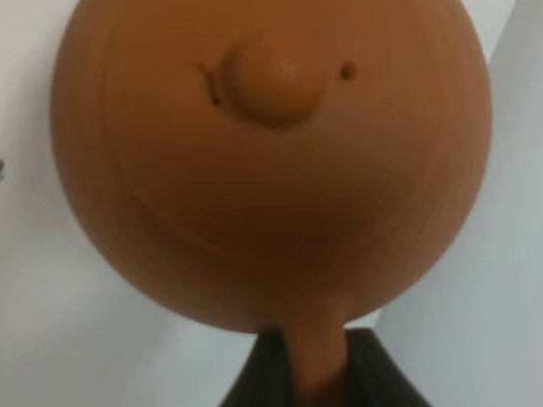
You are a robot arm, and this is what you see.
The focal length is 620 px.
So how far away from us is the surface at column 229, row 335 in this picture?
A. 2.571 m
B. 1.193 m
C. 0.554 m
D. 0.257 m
D

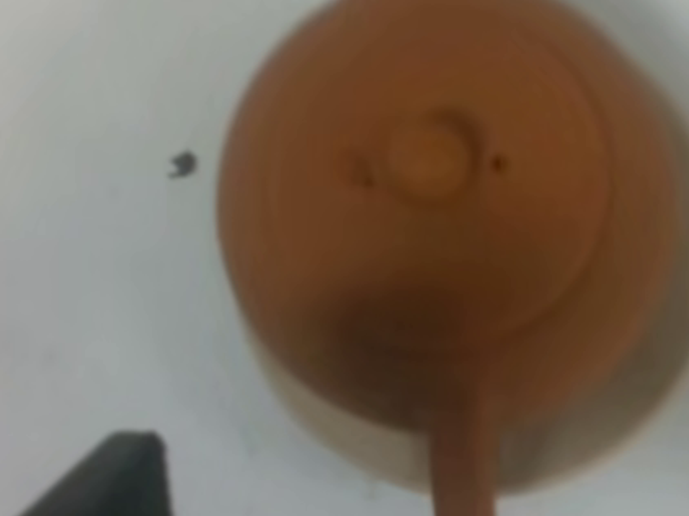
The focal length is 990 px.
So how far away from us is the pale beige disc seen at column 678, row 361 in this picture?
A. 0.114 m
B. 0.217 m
B

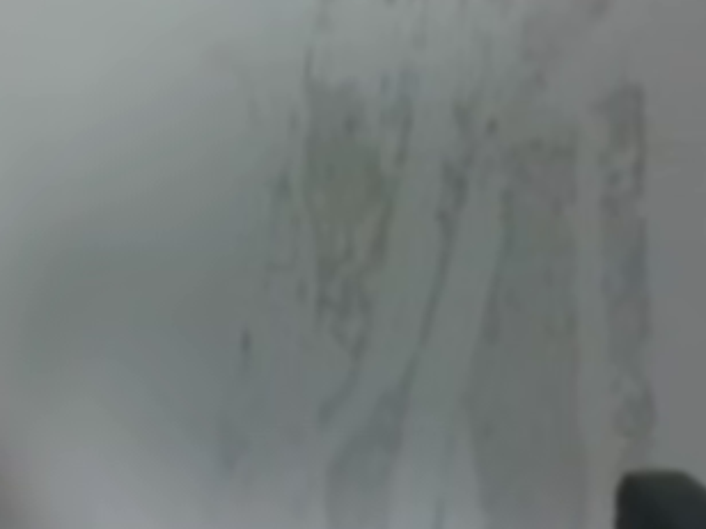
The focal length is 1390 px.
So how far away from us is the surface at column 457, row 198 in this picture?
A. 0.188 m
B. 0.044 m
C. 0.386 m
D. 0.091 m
A

